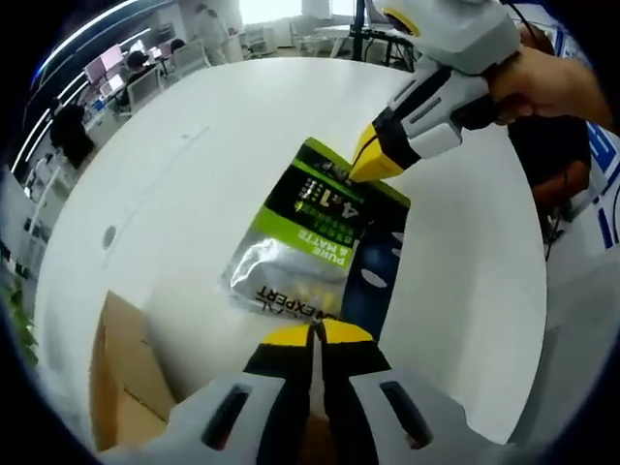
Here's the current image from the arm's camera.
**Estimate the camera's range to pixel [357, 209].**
170 millimeters.

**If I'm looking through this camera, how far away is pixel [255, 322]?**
143 millimeters.

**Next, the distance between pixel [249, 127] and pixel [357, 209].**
216 millimeters.

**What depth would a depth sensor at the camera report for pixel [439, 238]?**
170 millimeters.

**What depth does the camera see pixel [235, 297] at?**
152 millimeters.

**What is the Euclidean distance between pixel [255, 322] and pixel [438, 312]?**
148 millimeters.

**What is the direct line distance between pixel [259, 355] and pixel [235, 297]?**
95 millimeters.

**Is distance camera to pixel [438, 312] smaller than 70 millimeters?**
No.

